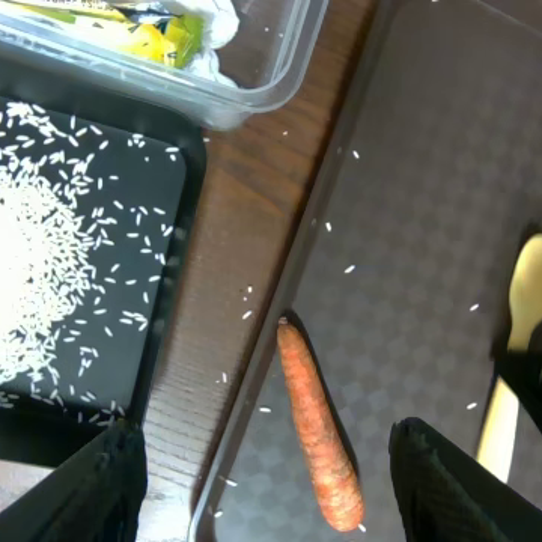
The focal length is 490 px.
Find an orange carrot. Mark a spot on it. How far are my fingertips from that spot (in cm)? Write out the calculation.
Where the fingertips would meet: pixel (259, 444), depth ≈ 9.5 cm
Orange carrot: pixel (325, 456), depth ≈ 27.8 cm
Ahead = object depth − fingertip depth = 27.8 − 9.5 = 18.3 cm
Right of the fingertips ≈ 3.6 cm
Down from the fingertips ≈ 7.2 cm
Total distance = √(ahead² + right² + down²) = √(18.3² + 3.6² + 7.2²) = 20.0 cm
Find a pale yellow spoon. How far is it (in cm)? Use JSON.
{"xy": [536, 291], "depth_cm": 31.7}
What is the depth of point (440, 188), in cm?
30.4
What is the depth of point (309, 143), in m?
0.292
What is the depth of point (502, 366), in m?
0.310
